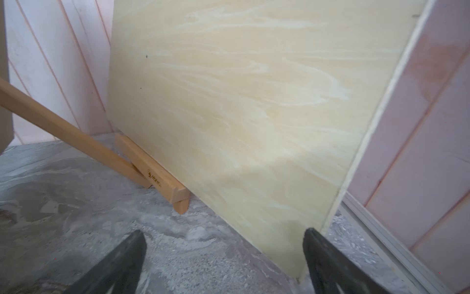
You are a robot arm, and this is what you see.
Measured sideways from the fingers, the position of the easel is 18.5 centimetres left.
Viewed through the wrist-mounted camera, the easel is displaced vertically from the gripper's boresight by 0.5 centimetres up.
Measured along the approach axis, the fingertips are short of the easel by 11.7 centimetres.
